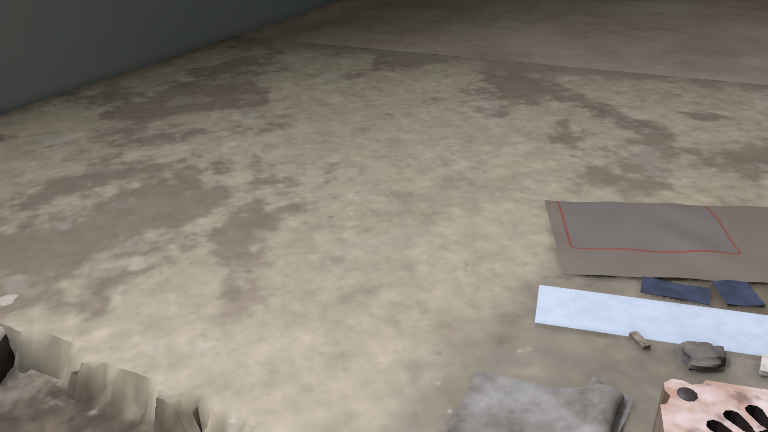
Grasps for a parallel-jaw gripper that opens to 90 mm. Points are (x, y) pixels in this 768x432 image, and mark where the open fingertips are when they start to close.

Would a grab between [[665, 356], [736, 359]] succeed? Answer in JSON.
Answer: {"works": true}

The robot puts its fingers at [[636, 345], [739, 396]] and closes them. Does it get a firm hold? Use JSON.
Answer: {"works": false, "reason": "slips"}

